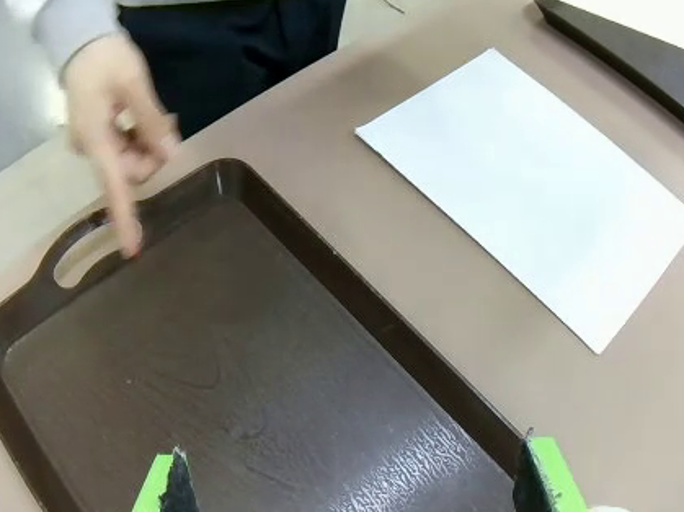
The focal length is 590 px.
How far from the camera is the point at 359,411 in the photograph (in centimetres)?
41.3

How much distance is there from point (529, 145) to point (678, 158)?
18.6 centimetres

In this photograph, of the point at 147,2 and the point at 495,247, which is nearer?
the point at 495,247

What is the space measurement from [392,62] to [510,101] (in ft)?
0.43

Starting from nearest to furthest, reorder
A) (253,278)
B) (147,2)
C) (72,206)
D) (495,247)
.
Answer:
(253,278)
(495,247)
(147,2)
(72,206)

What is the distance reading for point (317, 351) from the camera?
1.426 feet

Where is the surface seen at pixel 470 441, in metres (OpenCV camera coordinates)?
(0.094, 0.134, 0.406)

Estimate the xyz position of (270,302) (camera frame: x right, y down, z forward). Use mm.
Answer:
(-56, 36, 452)

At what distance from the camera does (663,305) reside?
479 mm

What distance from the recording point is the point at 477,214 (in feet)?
1.68

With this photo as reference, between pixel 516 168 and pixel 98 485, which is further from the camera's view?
pixel 516 168

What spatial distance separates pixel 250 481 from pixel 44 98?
178.3cm

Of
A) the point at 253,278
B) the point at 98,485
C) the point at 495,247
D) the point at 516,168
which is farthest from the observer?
the point at 516,168

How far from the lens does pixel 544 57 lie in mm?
632

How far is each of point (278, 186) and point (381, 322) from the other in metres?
0.16

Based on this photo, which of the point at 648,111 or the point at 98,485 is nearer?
the point at 98,485

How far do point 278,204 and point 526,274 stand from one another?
21.6 centimetres

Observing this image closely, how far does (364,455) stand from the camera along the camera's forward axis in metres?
0.40

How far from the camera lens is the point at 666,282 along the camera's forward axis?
19.34 inches

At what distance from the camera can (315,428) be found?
40.5 cm

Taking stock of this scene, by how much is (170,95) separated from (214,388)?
448mm

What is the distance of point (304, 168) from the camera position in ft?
1.72

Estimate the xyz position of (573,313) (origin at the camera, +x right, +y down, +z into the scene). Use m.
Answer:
(0.196, 0.048, 0.469)
